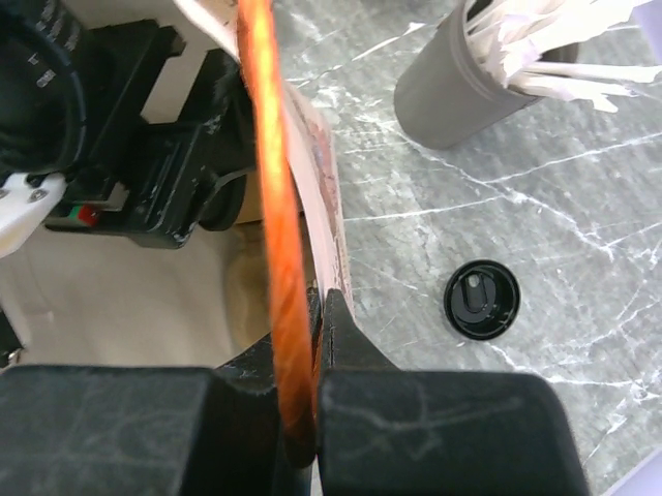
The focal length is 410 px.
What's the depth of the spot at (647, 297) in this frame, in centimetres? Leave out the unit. 51.5
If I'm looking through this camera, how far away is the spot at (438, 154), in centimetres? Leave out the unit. 46.5
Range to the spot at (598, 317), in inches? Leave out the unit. 19.7
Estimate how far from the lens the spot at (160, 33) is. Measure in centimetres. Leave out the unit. 16.5
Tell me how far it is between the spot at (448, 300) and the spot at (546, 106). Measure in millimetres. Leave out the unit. 272
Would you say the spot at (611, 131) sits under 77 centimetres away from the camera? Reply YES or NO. YES
